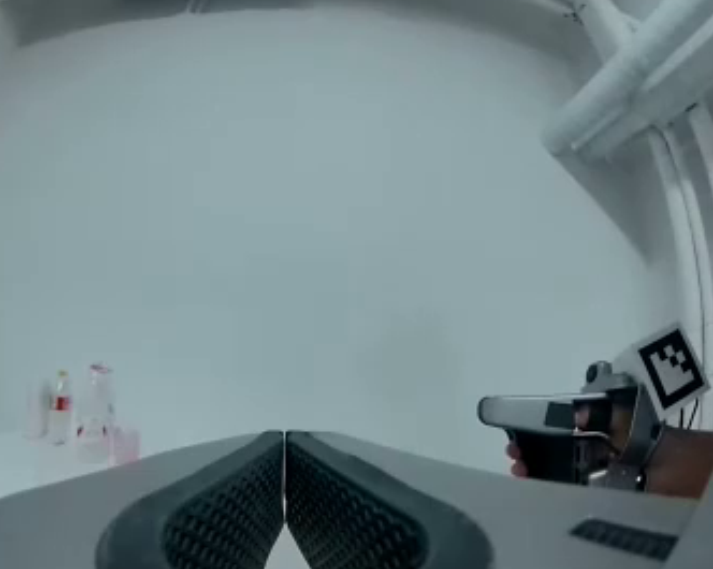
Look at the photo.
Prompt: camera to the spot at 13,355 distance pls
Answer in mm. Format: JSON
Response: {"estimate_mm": 758}

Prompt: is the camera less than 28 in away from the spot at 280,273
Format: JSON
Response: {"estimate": false}

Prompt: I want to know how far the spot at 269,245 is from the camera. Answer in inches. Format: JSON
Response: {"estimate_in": 40.3}

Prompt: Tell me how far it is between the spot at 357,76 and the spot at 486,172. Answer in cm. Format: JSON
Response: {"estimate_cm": 65.5}

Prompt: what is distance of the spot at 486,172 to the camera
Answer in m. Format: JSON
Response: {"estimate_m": 1.241}

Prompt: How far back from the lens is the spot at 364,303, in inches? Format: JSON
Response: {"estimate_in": 41.2}

